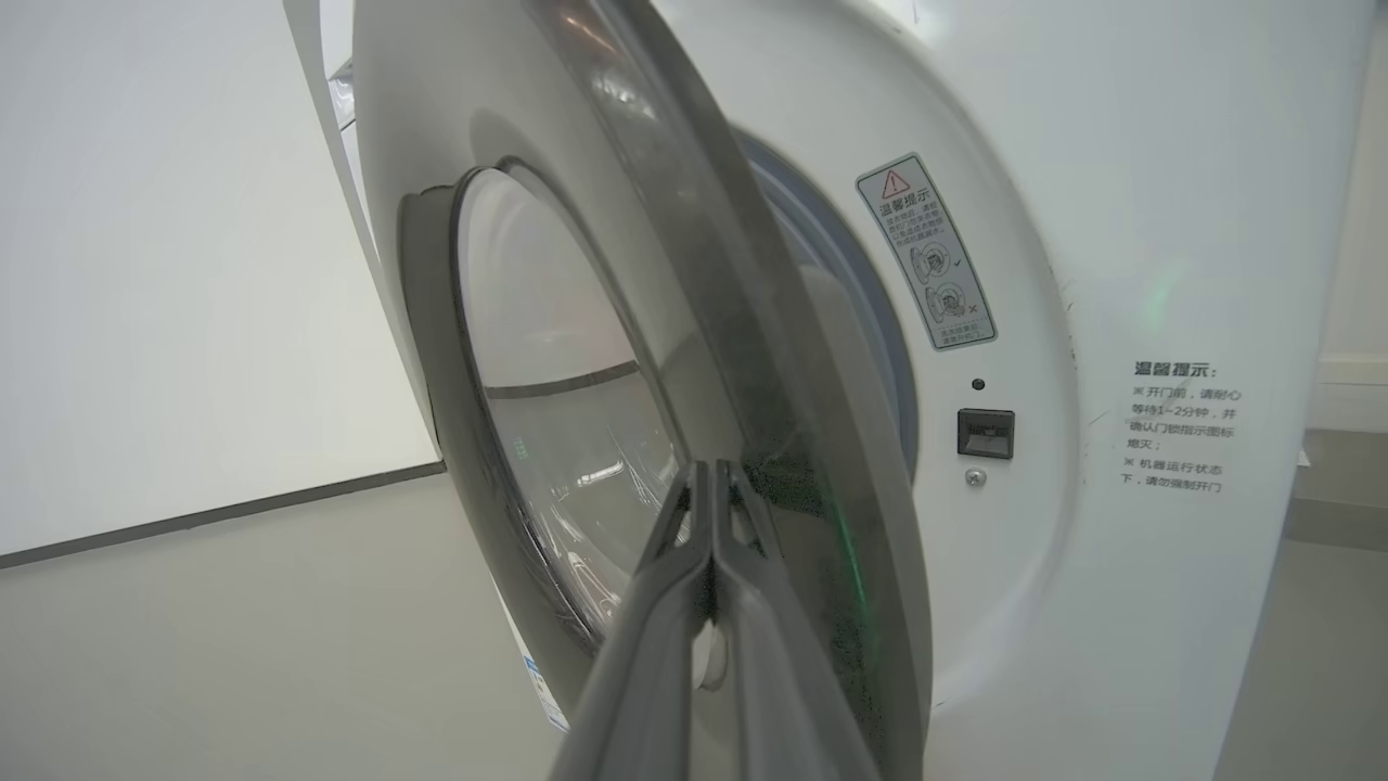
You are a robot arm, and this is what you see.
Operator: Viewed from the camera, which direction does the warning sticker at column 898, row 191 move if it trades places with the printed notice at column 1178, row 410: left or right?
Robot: right
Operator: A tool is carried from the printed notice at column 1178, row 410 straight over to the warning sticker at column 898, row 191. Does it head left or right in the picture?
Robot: left
